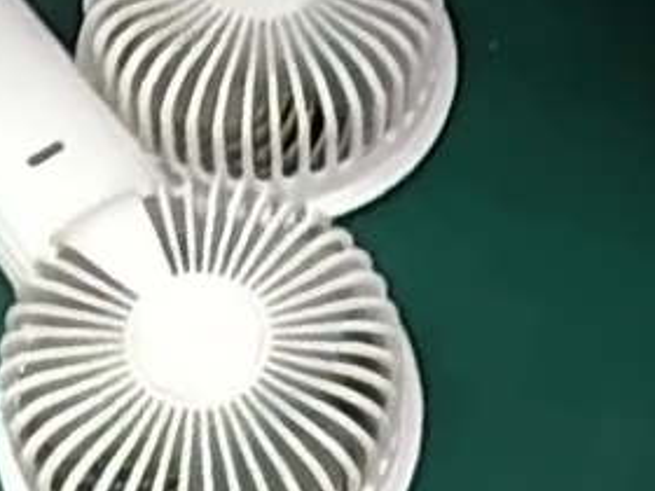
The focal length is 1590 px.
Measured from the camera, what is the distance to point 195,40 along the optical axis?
35.6 centimetres

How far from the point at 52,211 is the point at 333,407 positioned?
7.3 cm

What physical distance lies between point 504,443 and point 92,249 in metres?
0.107

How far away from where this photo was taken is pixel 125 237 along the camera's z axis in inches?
13.03

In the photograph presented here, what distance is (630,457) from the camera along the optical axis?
1.188 feet

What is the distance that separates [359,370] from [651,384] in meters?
0.079

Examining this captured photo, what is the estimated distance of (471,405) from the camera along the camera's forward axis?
0.376 m

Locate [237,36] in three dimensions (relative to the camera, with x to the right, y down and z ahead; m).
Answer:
(-0.020, -0.047, 0.355)

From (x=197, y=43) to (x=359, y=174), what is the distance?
0.047m

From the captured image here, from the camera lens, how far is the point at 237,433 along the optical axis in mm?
326

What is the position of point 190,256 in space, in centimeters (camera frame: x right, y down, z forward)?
(-2.8, 0.2, 33.0)

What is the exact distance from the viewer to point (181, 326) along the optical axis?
1.040ft

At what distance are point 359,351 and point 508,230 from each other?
0.072 m

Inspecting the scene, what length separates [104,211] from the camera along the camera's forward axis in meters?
0.334

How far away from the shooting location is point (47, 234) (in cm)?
33.5

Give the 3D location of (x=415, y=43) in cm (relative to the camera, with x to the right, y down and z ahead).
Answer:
(2.0, -4.6, 35.8)

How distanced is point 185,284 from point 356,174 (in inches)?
2.34

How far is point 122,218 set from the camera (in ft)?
1.093
